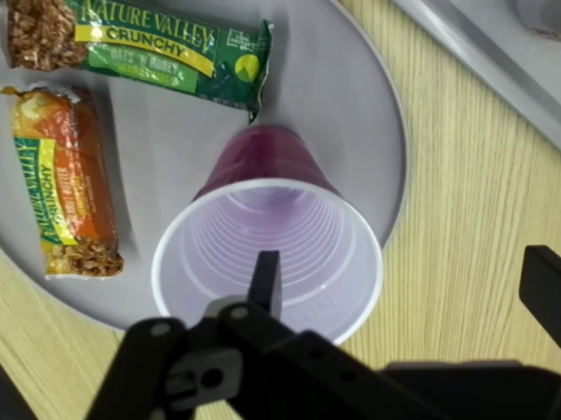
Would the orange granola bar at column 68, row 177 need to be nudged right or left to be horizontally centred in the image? right
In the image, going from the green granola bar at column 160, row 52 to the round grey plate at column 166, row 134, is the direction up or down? down
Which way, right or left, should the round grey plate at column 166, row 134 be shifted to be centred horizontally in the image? right
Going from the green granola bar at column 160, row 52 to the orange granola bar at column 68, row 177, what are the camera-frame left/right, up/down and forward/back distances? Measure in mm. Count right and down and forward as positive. -58, 59, 23
